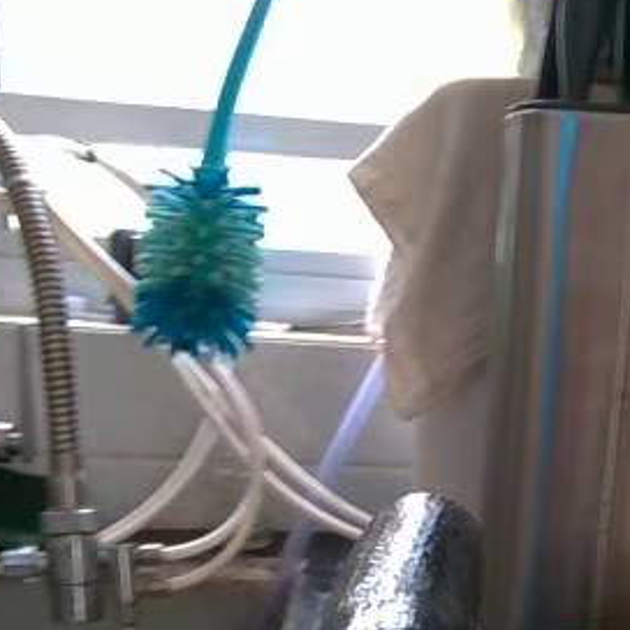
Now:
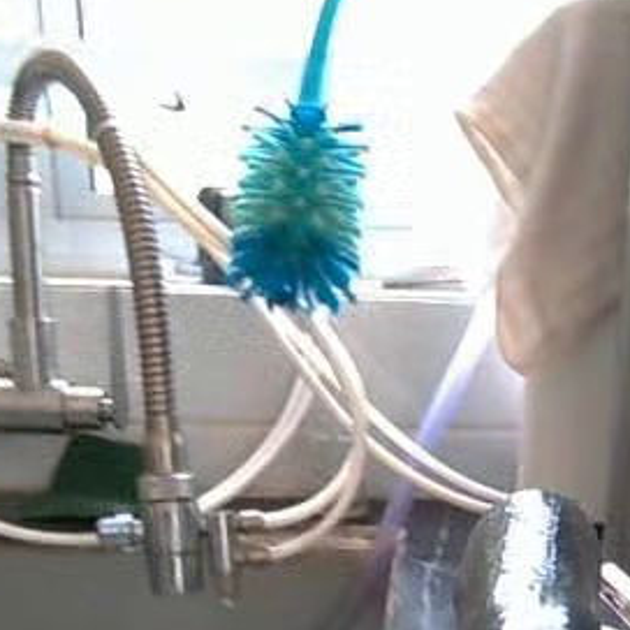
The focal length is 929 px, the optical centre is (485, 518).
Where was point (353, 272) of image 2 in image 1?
[251, 323]
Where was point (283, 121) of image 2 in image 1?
[186, 182]
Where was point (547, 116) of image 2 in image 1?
[432, 188]
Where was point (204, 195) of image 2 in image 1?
[116, 238]
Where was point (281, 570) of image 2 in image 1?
[181, 600]
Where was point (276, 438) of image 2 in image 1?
[181, 474]
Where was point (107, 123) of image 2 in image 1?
[19, 177]
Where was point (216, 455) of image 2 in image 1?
[123, 488]
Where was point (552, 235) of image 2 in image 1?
[435, 295]
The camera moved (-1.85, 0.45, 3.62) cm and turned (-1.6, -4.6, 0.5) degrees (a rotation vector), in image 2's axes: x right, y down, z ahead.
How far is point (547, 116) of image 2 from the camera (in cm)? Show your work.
Match in image 1: (432, 188)
Lens distortion: small
With the camera's turn undone = (432, 188) rotated by (1.6, 4.6, -0.5) degrees = (503, 159)
Parallax in x = 503 - 547 = -44 px
Pixels from centre = 503 - 485 = 18 px
Depth = (focal length * move right - pixels from centre * move ahead) / parallax = (929 * (-1.85) - 18 * 3.62) / (-44) = (-1718.65 - 65.16) / (-44) = -1783.81 / (-44) = 40.5 cm
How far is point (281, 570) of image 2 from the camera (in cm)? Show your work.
Match in image 1: (181, 600)
Lens distortion: small
With the camera's turn undone = (181, 600) rotated by (1.6, 4.6, -0.5) degrees = (263, 575)
Parallax in x = 263 - 281 = -18 px
Pixels from centre = 263 - 485 = -222 px
Depth = (focal length * move right - pixels from centre * move ahead) / parallax = (929 * (-1.85) - (-222) * 3.62) / (-18) = (-1718.65 - (-803.64)) / (-18) = -915.01 / (-18) = 50.8 cm
